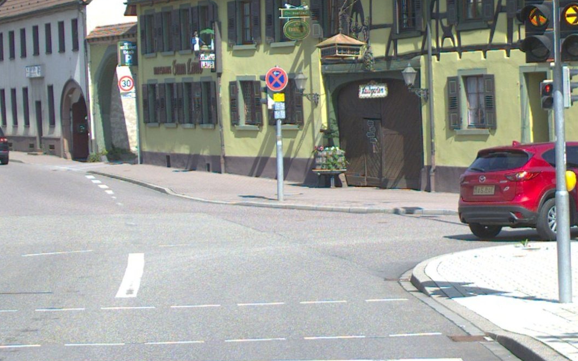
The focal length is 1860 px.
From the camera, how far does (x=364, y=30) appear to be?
52.9 meters

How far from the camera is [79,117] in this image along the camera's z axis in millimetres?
77811

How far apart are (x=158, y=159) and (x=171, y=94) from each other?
2672 mm

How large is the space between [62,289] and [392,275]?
445cm

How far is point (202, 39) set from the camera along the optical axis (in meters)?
63.6

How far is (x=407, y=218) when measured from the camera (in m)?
39.9

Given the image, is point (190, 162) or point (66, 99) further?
point (66, 99)

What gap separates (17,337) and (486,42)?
1298 inches

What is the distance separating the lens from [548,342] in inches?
578

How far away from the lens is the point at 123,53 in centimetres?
7165

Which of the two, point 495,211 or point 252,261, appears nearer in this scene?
point 252,261

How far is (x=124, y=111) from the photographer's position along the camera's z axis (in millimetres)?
73096

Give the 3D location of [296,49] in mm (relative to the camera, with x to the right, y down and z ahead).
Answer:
(232, -3969, 56872)

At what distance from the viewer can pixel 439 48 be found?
50.4m

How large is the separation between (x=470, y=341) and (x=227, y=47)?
145 ft

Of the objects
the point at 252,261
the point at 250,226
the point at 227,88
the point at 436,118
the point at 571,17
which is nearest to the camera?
the point at 252,261

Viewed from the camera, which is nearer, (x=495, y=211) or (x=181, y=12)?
(x=495, y=211)

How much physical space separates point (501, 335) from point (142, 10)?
193ft

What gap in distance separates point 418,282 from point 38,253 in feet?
30.7

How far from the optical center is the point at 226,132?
2418 inches

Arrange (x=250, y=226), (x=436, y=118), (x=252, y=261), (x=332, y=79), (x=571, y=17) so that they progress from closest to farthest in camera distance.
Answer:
(x=252, y=261) < (x=250, y=226) < (x=571, y=17) < (x=436, y=118) < (x=332, y=79)

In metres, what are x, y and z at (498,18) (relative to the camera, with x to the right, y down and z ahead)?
(5.40, -4.14, 47.98)

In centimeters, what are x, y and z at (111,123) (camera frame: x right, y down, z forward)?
(-698, -222, 7324)
